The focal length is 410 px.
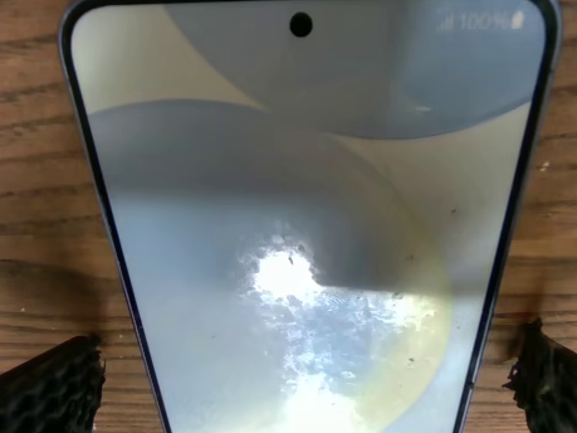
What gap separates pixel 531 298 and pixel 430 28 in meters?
0.065

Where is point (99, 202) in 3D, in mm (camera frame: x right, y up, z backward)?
(-35, 3, -77)

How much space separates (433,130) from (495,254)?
0.031 m

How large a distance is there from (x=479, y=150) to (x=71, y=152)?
76mm

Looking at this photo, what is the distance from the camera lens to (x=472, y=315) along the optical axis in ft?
0.287

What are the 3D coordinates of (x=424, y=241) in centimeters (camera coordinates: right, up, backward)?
(2.7, -0.5, -7.9)

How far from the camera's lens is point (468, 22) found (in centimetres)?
6.0

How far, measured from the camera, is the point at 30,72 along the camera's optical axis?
0.238 feet

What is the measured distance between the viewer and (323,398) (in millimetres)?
100

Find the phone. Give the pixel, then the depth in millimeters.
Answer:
(308, 215), 77 millimeters

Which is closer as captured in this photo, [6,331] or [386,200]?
[386,200]

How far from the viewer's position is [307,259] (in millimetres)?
82

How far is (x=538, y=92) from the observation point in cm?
6.5

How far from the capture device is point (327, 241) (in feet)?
0.262

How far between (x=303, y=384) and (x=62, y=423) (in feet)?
0.170

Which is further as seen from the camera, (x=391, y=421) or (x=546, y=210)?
(x=391, y=421)

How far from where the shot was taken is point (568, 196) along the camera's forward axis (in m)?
0.079
